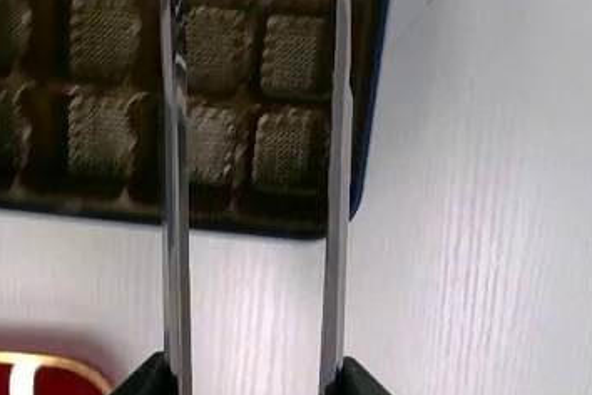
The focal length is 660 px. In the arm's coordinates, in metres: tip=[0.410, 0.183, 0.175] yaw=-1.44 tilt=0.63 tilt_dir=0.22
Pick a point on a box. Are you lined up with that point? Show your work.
Box: pixel (112, 57)
Spot straight below the gripper: (282, 245)
Offset right in the picture ≈ -0.063 m
Offset up in the picture ≈ 0.079 m
Picture right, in the arm's axes = (cos(yaw), sin(yaw)) = (cos(-1.44), sin(-1.44)) = (0.130, -0.991)
Picture up, in the arm's axes = (-sin(yaw), cos(yaw)) = (0.991, 0.130)
Move = offset right · picture right + offset up · picture up = -0.063 · (0.130, -0.991) + 0.079 · (0.991, 0.130) = (0.070, 0.073) m
Target = tip + move = (0.410, 0.183) + (0.070, 0.073) = (0.480, 0.256) m
Distance to move = √(0.070² + 0.073²) = 0.101 m
Lined up (within 0.02 m)? 0.101 ≥ 0.02, so no
